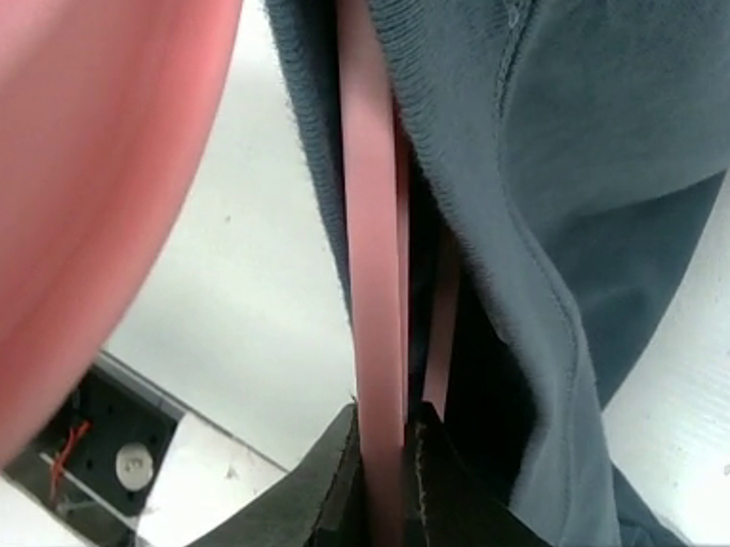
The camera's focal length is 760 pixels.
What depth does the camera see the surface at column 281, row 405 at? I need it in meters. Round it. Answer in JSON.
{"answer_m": 0.44}

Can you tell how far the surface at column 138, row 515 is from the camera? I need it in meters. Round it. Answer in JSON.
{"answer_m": 0.48}

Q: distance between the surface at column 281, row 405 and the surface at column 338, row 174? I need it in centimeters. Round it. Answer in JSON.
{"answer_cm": 35}

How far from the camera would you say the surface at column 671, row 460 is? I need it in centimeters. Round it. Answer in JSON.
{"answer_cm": 34}

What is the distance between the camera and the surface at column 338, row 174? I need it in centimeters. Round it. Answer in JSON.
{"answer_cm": 11}

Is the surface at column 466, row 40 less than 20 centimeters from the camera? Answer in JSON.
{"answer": true}

